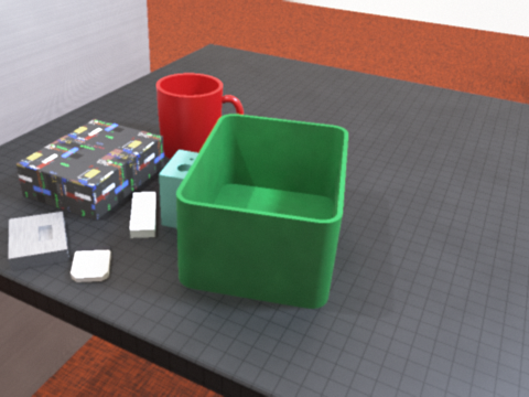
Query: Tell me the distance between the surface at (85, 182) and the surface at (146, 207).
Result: about 7.5 cm
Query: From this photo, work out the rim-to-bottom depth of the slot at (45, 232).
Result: about 0.5 cm
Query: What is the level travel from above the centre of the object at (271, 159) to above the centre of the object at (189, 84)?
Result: about 23.5 cm
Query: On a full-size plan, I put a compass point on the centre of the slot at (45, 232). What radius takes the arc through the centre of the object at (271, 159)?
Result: about 24.1 cm
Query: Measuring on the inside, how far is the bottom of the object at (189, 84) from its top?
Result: about 9.6 cm
